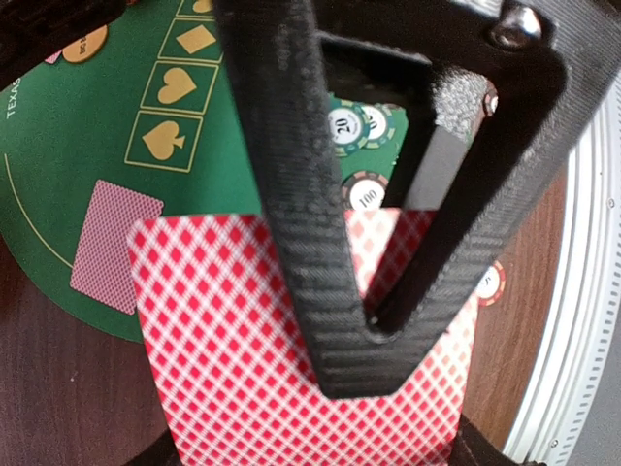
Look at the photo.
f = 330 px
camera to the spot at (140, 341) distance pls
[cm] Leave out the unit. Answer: 21.4
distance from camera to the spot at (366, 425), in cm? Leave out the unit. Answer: 6.0
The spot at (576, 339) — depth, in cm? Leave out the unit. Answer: 25.8
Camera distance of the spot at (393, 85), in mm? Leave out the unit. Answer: 70
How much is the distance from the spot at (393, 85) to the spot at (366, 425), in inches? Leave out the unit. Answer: 3.0
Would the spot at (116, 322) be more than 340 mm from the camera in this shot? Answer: No.
